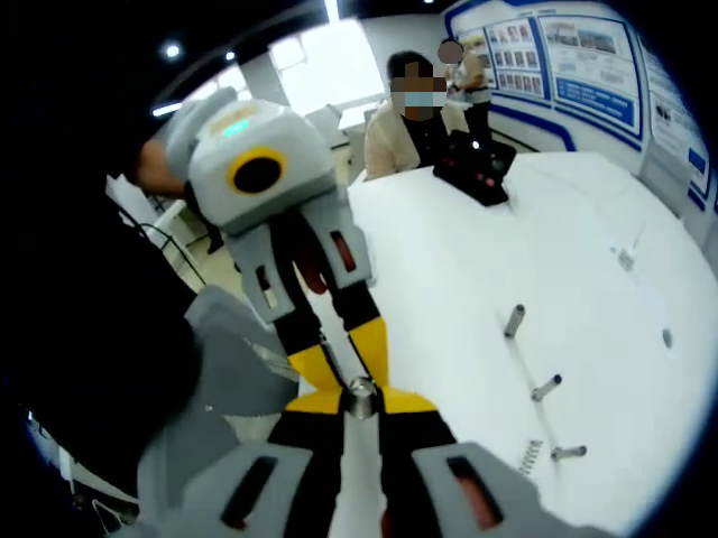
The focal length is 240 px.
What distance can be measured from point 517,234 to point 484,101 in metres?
2.061

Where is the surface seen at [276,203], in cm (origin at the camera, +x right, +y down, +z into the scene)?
(-4.6, -4.0, 11.5)

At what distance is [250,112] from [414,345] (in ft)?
0.924

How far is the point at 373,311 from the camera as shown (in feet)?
0.407

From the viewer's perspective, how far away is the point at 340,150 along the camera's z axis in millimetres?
3795

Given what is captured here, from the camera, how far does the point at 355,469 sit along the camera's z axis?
19.2 centimetres

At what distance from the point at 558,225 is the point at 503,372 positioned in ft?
1.060

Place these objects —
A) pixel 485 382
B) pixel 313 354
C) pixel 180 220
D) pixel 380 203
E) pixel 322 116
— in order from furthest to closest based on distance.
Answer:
pixel 322 116
pixel 180 220
pixel 380 203
pixel 485 382
pixel 313 354

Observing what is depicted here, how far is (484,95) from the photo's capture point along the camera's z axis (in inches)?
57.25

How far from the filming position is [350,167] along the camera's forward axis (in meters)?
2.938

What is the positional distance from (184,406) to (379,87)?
447.4 centimetres

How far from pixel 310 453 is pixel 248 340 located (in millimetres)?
280

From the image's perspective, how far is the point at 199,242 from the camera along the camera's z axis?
3.001 m

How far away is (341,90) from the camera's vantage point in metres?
3.064

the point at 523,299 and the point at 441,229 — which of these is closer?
the point at 523,299

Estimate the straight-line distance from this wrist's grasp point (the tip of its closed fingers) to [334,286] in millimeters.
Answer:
61

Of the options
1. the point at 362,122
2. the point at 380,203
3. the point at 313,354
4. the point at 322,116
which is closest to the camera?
the point at 313,354

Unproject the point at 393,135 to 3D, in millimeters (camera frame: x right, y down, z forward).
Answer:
(89, -422, 599)

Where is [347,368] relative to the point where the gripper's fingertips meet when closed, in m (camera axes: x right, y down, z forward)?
(-0.024, 0.053, 0.158)

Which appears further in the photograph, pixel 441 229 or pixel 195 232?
pixel 195 232

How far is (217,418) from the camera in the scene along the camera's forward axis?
0.672 ft

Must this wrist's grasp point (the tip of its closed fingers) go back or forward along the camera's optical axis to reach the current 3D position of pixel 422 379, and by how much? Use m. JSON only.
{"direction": "forward", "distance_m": 0.122}

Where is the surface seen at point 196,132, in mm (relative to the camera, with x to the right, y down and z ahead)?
(-81, -71, 77)

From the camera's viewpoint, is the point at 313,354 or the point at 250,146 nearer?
the point at 250,146

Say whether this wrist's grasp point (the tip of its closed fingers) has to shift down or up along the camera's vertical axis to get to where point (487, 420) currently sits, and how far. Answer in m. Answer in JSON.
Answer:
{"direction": "down", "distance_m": 0.089}

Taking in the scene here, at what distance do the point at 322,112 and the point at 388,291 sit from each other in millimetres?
4255

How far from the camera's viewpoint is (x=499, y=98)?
7.021ft
